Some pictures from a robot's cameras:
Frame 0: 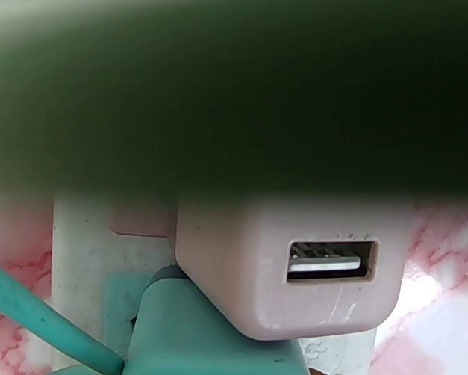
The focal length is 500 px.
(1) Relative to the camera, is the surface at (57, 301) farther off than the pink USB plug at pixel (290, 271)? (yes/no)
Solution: yes
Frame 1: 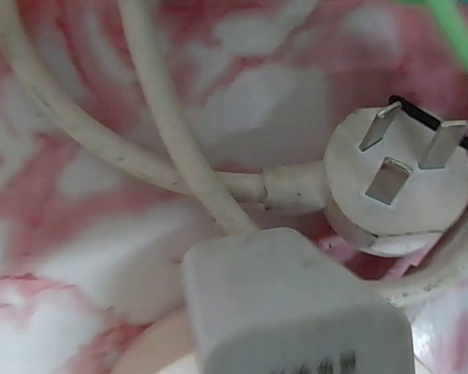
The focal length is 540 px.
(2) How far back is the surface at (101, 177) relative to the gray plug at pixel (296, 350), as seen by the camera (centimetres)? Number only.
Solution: 7.2
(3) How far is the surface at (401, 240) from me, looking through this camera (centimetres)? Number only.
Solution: 12.2
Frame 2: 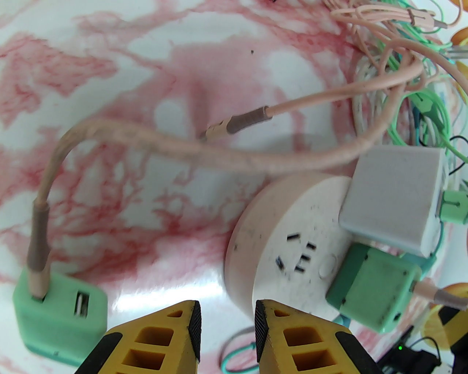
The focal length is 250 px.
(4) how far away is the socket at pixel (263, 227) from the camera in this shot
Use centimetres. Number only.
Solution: 10.7
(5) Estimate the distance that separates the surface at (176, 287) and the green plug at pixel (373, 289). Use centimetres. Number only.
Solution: 10.3
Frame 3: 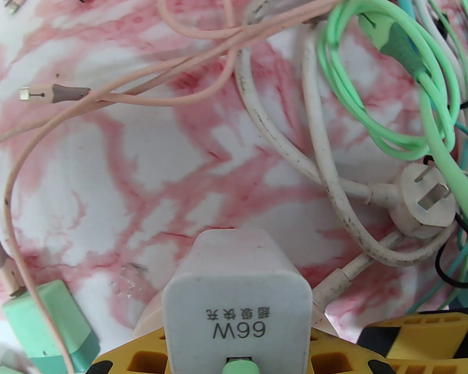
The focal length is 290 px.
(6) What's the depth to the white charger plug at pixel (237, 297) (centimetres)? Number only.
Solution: 4.9
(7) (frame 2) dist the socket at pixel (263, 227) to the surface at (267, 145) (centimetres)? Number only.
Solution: 4.5
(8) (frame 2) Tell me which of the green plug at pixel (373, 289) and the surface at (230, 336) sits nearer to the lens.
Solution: green plug at pixel (373, 289)
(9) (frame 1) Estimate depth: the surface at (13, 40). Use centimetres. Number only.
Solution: 12.7
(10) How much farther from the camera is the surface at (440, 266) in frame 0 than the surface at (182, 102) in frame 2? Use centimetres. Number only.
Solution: 4.8
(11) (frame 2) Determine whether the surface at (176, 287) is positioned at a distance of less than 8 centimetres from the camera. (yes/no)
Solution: no
